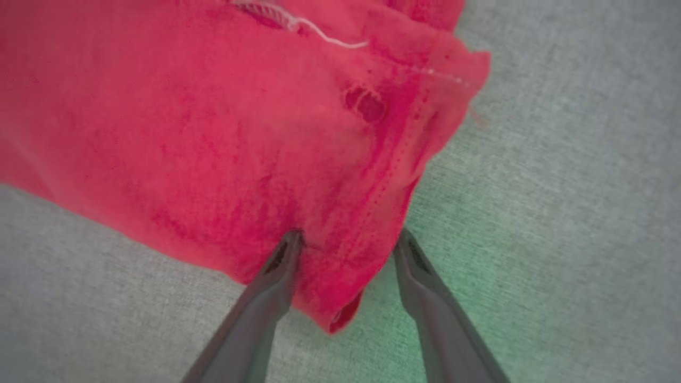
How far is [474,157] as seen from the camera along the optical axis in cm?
9.2

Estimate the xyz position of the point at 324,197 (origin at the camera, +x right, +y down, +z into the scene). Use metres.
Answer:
(-0.005, 0.002, 0.091)

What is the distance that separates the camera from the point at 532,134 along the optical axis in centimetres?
9.2

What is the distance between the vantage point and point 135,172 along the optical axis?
9.5 cm

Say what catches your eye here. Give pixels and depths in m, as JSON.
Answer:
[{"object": "garment", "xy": [213, 133], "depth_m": 0.092}]

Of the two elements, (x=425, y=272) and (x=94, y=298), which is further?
(x=94, y=298)

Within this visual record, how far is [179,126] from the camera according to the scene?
3.65 inches

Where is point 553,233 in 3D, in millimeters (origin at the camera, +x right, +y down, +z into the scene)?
(78, 16, 94)

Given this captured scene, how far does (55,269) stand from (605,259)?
0.733ft

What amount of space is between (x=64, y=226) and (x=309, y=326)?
4.27 inches

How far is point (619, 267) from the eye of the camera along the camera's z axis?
9.5cm

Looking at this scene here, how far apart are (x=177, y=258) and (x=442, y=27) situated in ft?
0.417

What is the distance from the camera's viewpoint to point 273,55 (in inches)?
3.42

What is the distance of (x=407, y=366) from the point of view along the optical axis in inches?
3.94

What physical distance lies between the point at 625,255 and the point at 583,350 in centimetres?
4.1

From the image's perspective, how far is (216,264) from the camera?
0.096m
